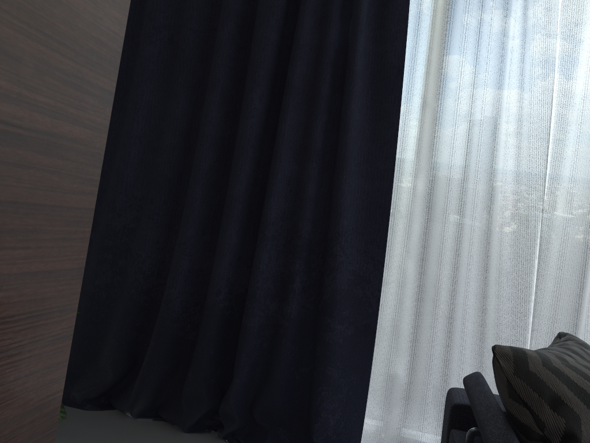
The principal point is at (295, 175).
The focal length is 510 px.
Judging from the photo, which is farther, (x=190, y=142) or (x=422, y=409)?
(x=190, y=142)

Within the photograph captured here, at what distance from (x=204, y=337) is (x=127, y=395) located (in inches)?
18.4

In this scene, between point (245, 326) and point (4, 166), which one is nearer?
point (4, 166)

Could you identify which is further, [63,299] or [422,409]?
[422,409]

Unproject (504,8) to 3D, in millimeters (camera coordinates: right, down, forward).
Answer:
(880, -703, 2137)

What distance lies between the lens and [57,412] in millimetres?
1050

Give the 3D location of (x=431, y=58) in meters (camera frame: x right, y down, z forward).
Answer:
(0.61, -0.52, 2.25)

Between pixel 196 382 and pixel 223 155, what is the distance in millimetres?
992

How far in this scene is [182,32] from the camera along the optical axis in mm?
2390

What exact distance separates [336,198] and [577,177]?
98cm

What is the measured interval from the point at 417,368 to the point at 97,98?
166 centimetres

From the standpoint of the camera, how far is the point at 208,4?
243 centimetres

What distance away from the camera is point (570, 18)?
2114 mm

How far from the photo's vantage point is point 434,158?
2126 millimetres

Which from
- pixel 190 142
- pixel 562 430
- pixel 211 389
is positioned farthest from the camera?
pixel 190 142

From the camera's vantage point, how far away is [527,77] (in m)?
2.13

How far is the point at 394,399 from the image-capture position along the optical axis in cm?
212

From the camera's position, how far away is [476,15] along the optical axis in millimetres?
2198

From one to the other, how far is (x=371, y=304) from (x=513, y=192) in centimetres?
74

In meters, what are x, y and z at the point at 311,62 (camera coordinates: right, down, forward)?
(0.07, -0.51, 2.27)

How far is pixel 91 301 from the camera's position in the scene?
235 cm

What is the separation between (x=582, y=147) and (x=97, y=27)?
1.89 meters

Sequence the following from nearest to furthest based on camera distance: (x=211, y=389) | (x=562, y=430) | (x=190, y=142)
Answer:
(x=562, y=430) → (x=211, y=389) → (x=190, y=142)
